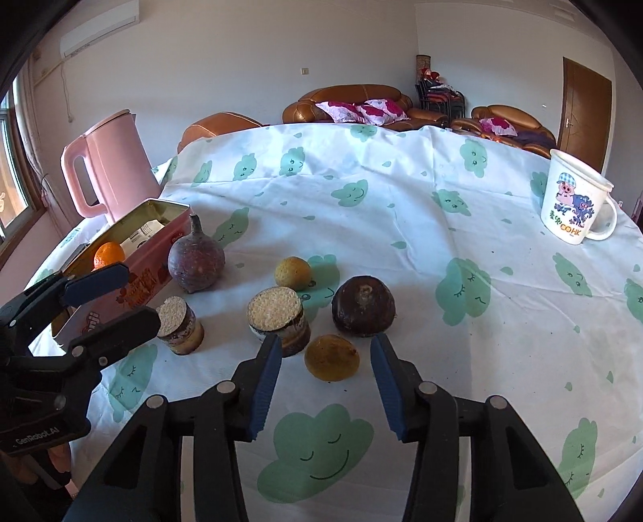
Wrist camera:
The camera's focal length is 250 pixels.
> Determine whether the dark brown fruit @ column 363, row 306 is narrower than 2 centimetres. Reply YES or NO.
NO
> need distance the dark brown fruit @ column 363, row 306 to the purple round fruit @ column 196, row 261
12.8 centimetres
> whats closer to the camera the dark brown fruit @ column 363, row 306 or the pink tin tray
The dark brown fruit, it seems.
